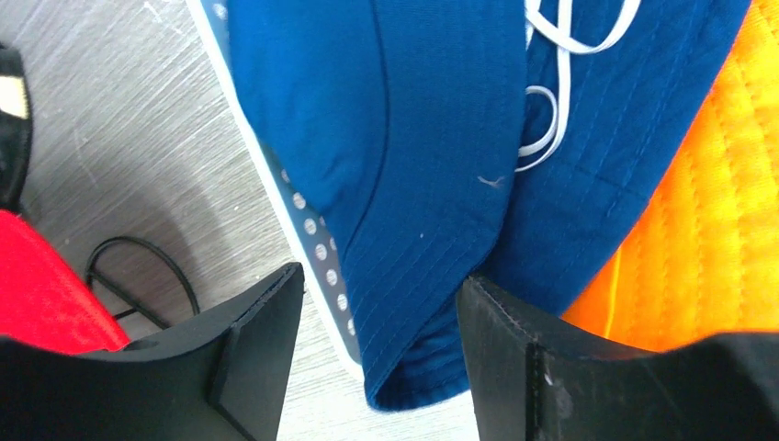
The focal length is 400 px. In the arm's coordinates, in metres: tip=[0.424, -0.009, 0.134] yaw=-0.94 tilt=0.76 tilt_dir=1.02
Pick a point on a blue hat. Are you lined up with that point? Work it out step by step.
Blue hat: pixel (385, 105)
Going straight down, the gripper lands at: (386, 265)
Error right in the picture ≈ -0.003 m
Error up in the picture ≈ 0.063 m
Picture right, in the arm's axes = (cos(yaw), sin(yaw)) = (cos(-0.94), sin(-0.94)) = (0.590, -0.808)
Picture up, in the arm's axes = (-sin(yaw), cos(yaw)) = (0.808, 0.590)
Move = error right × picture right + error up × picture up = -0.003 × (0.590, -0.808) + 0.063 × (0.808, 0.590) = (0.049, 0.040) m
Target = tip + move = (0.424, -0.009) + (0.049, 0.040) = (0.473, 0.031) m
Length of the move = √(0.049² + 0.040²) = 0.063 m
Lined up (within 0.02 m)? 0.063 ≥ 0.02, so no
